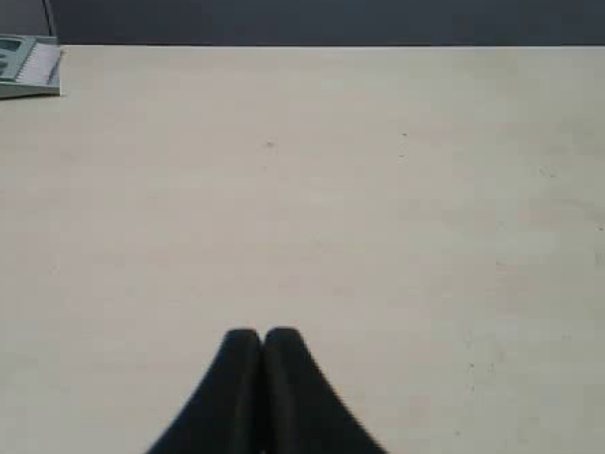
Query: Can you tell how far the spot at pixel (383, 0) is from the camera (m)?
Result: 0.840 meters
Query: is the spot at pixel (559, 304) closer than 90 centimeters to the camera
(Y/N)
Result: Y
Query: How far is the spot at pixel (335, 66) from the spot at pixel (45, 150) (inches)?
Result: 10.8 inches
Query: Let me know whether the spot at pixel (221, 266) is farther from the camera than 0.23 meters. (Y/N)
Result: Y
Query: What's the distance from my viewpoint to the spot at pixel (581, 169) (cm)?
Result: 48.6 centimeters
